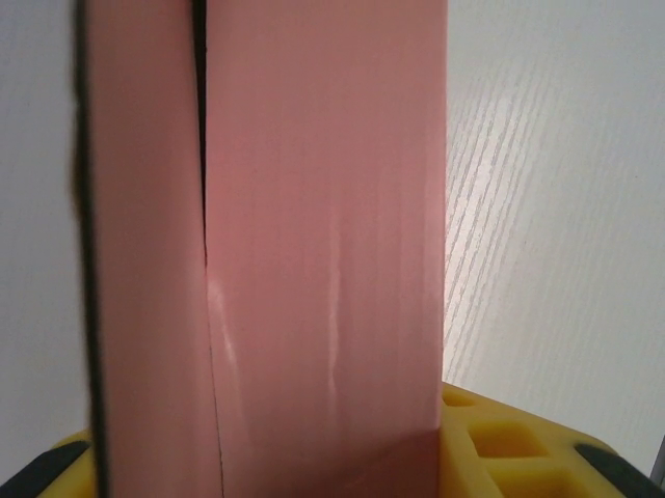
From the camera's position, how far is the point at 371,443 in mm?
65

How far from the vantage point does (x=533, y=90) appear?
177 millimetres

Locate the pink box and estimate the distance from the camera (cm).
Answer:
(312, 228), 6.5 cm

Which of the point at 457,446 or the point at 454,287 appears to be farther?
the point at 454,287

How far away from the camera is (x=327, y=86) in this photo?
0.07 metres

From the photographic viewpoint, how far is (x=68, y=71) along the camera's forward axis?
15.4cm

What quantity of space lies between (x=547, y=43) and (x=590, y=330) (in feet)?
0.43

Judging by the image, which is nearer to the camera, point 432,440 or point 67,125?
point 432,440

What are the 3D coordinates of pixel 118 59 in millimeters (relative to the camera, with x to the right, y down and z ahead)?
(-26, -23, 49)

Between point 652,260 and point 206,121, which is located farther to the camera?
point 652,260

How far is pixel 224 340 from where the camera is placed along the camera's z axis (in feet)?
0.21

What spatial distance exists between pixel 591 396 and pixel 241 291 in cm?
20.2

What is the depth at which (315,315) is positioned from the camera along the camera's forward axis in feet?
0.21

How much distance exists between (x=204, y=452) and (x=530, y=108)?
0.18 m

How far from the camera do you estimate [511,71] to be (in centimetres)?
17.5

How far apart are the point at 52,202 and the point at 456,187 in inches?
6.42

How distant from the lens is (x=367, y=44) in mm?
66

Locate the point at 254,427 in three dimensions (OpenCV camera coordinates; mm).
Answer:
(-12, 28, 64)
